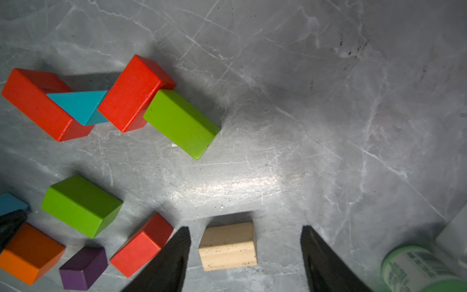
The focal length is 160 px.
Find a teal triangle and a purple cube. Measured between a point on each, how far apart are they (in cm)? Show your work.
Teal triangle: pixel (80, 104), depth ≈ 14.4 cm
Purple cube: pixel (80, 272), depth ≈ 18.8 cm
Gap in the image plane ≈ 17.6 cm
Depth gap = 18.8 − 14.4 = 4.4 cm
Straight-line distance = √(gap in the image plane² + depth gap²) = √(17.6² + 4.4²) = 18.1 cm
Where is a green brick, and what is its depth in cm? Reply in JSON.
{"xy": [76, 202], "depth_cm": 16.9}
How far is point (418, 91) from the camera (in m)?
0.157
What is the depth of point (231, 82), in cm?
16.3
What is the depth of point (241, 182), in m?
0.187
